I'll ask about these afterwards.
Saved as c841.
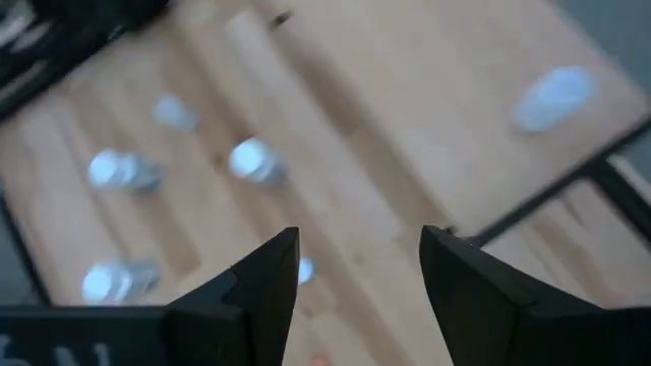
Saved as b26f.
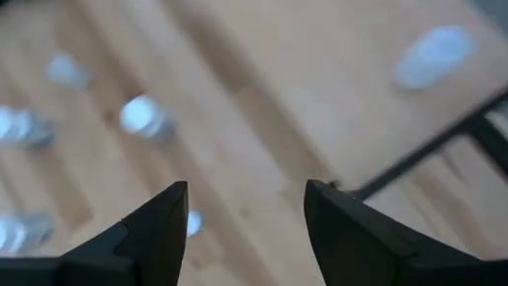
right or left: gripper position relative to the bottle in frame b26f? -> right
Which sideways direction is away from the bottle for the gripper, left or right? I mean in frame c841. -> right
